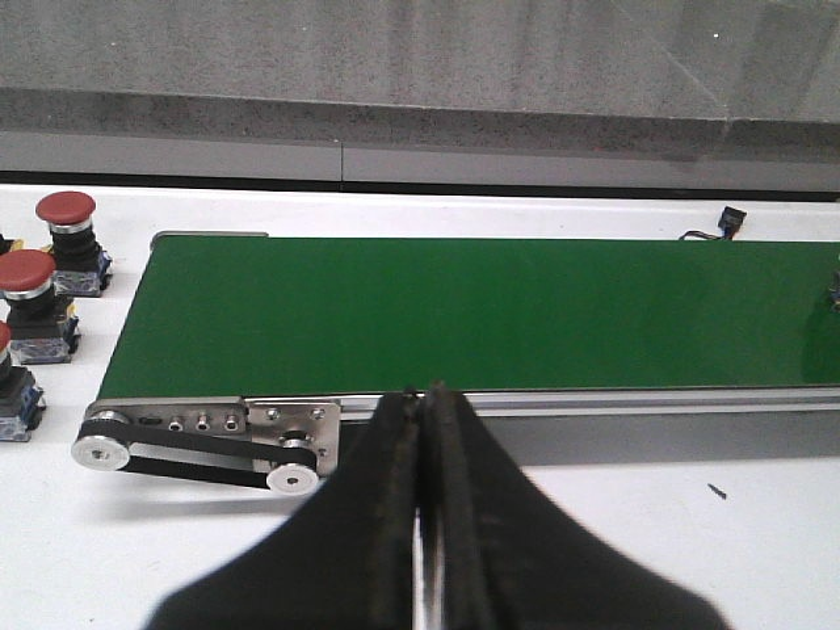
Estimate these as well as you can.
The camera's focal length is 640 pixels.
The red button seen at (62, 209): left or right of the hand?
Hmm, left.
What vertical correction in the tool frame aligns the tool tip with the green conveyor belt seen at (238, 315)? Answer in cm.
Move the gripper 8.5cm down.
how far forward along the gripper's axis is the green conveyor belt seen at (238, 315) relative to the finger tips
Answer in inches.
10.8in or so.
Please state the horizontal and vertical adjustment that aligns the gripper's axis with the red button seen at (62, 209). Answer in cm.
You'd move 24.9cm left and 3.8cm down.
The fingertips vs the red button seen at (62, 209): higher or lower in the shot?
The fingertips are lower in the shot.
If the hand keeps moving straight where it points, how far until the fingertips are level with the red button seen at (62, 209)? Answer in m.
Estimated 0.359m.
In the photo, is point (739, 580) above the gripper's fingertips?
No.
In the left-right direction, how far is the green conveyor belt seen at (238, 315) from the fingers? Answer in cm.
It comes to 11.0cm left.
